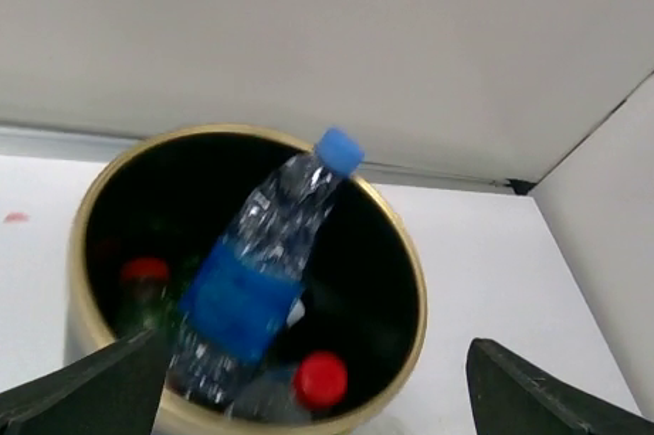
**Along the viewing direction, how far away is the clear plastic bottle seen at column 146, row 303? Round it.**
Around 17 inches.

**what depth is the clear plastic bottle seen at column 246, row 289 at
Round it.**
About 15 inches.

